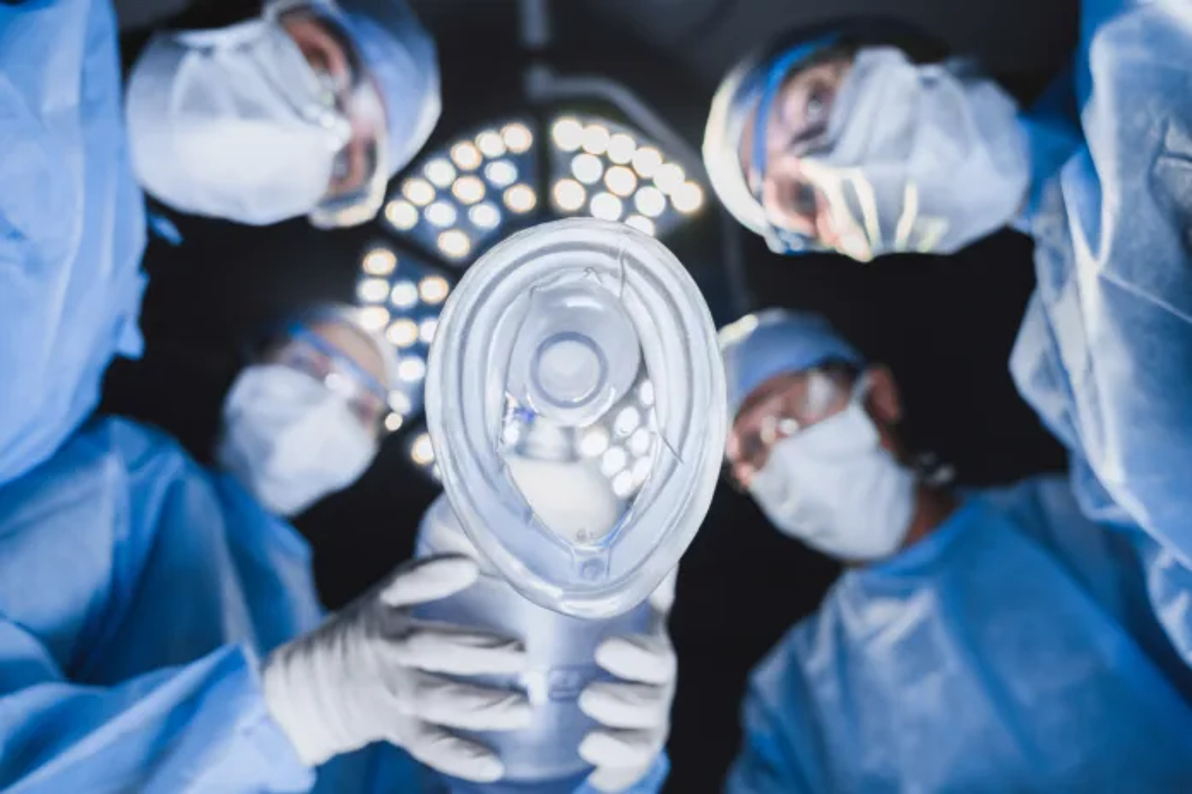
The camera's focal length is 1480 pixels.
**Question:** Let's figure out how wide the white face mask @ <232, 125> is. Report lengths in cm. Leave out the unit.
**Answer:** 15.8

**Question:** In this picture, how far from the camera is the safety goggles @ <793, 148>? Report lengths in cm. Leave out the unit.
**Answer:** 105.2

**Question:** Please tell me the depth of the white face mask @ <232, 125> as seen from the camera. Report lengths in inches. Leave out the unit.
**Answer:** 40.1

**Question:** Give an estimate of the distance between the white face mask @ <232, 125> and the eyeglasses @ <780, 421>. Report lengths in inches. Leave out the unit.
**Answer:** 18.4

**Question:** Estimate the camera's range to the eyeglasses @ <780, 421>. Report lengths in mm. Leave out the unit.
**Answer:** 1163

